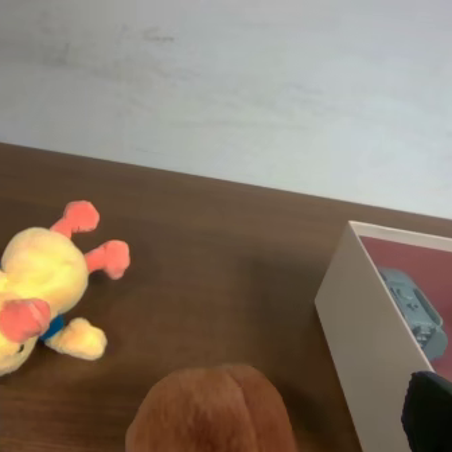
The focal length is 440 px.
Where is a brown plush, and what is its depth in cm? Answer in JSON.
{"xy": [210, 435], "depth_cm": 18.8}
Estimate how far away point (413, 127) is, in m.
0.60
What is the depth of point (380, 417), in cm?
27.7
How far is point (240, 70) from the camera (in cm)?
55.7
